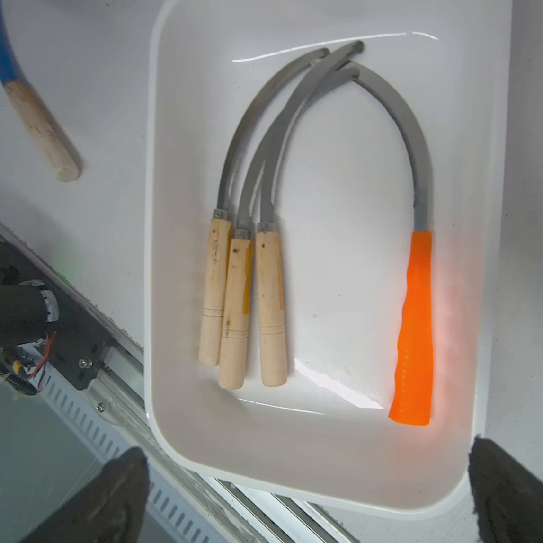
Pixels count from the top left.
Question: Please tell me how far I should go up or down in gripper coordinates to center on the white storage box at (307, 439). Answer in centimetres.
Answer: Go 14.8 cm down.

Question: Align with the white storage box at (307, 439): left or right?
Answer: Pretty sure it's right.

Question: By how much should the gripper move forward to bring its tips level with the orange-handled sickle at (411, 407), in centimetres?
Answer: Approx. 11.7 cm.

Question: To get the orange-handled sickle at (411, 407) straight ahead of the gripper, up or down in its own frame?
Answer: It's down in the gripper's frame.

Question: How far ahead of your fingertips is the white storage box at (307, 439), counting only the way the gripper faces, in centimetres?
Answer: Estimated 12.1 cm.

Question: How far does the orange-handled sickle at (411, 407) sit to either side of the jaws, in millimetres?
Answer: From here, 98 mm to the right.

